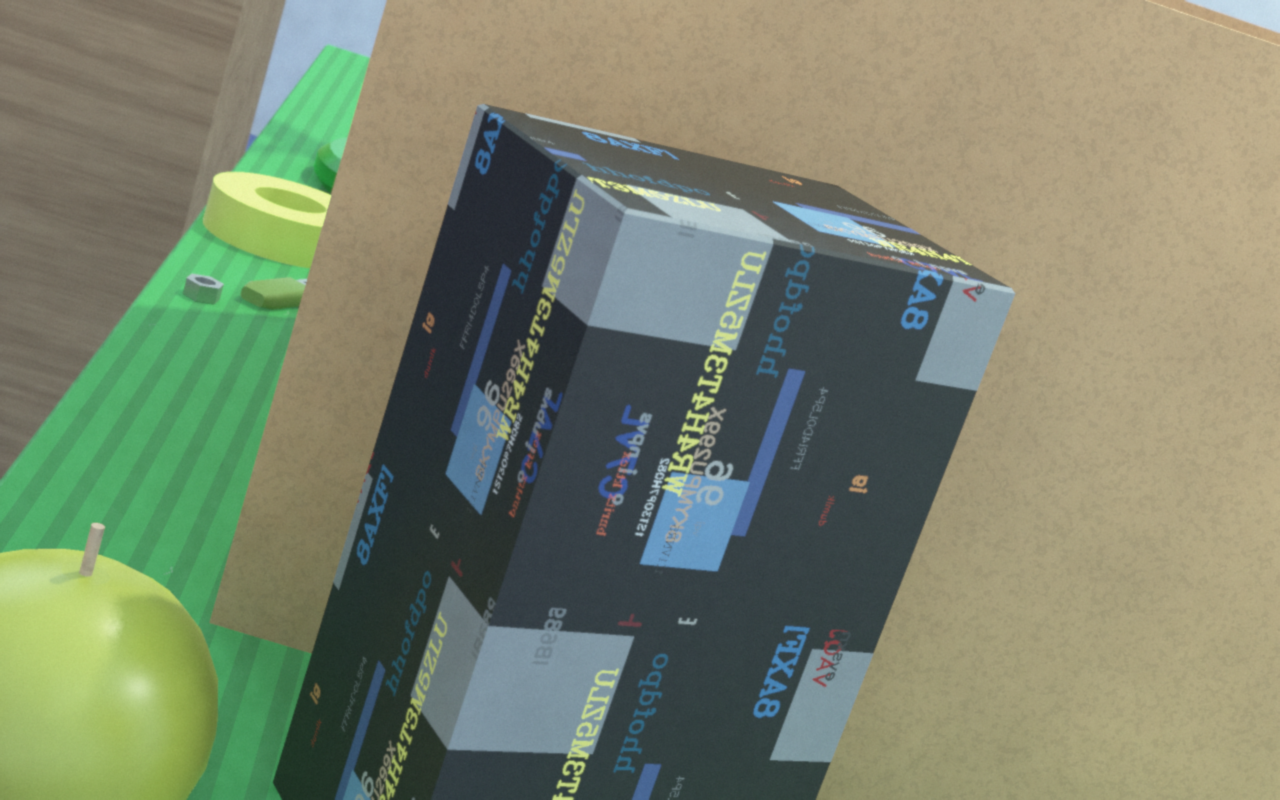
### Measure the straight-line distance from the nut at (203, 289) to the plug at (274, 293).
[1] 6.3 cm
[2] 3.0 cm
[2]

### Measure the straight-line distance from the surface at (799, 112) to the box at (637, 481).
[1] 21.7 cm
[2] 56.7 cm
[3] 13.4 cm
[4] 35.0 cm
[3]

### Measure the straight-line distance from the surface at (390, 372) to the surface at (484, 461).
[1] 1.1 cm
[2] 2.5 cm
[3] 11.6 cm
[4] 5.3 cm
[3]

